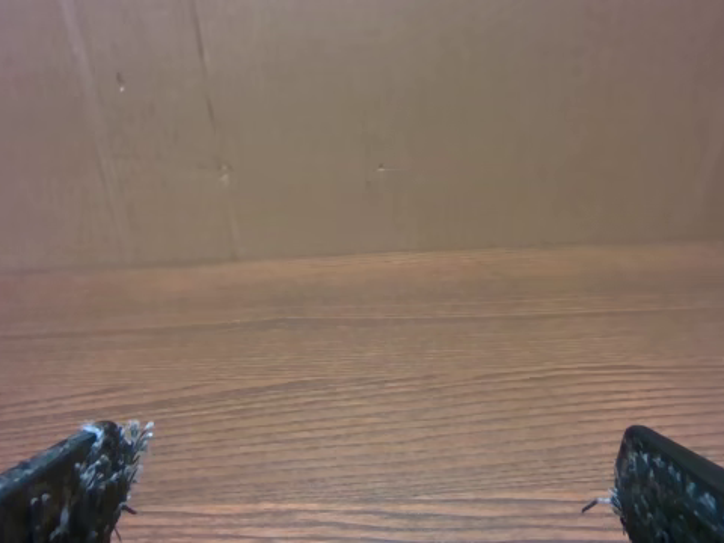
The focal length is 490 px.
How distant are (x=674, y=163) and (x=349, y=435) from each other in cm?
52.1

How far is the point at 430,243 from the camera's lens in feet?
2.083

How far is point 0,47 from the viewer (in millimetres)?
553

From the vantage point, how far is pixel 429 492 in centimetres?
30.3

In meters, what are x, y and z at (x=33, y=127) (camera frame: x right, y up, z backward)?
(-0.388, 0.171, -0.588)

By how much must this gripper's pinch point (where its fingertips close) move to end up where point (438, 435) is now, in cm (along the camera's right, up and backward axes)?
(5.1, -8.2, -25.0)

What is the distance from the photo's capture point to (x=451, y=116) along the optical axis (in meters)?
0.568

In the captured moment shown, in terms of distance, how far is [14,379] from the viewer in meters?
0.443

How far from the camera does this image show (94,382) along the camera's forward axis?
1.411 feet

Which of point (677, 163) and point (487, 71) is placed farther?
point (677, 163)

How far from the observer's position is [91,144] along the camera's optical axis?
0.595 m

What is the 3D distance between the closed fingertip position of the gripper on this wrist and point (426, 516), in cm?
22.5

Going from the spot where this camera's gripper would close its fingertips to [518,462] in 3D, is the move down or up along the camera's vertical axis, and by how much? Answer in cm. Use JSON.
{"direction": "down", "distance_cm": 9.1}

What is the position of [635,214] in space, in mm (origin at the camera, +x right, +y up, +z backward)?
(352, 73, -612)

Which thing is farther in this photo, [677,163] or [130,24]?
[677,163]

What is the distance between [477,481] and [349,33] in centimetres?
46.3

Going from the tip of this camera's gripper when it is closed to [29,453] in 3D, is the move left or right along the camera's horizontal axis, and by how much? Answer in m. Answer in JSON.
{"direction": "left", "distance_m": 0.242}

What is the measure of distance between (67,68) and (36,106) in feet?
0.201

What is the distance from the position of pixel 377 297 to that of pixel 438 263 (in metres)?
0.112

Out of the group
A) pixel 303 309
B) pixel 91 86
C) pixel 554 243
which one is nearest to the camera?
pixel 303 309

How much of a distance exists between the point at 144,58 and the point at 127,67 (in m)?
0.023

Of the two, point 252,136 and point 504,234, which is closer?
point 252,136

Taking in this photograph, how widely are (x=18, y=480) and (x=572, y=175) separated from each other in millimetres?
625

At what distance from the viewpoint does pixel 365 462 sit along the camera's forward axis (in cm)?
32.9

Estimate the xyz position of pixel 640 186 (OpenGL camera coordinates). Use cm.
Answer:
(34.9, 10.7, -59.6)

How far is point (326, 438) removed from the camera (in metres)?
0.352

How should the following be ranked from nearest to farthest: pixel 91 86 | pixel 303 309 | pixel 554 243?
pixel 303 309
pixel 91 86
pixel 554 243
